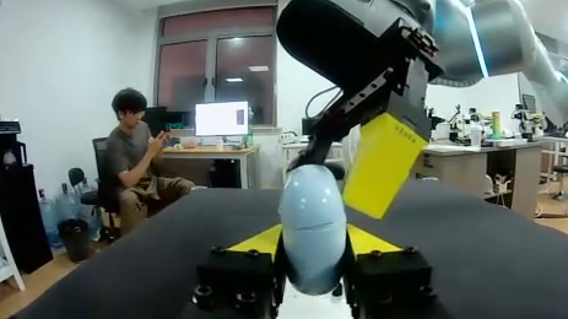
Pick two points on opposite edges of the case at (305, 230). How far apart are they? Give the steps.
Physical size ~ 2.6 cm
Endpoints: (281, 233), (346, 226)
Size in pixels = sqrt((346 - 281)**2 + (233 - 226)**2) = 65 px
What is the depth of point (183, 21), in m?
2.764
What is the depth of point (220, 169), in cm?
218.1
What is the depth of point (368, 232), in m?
0.370
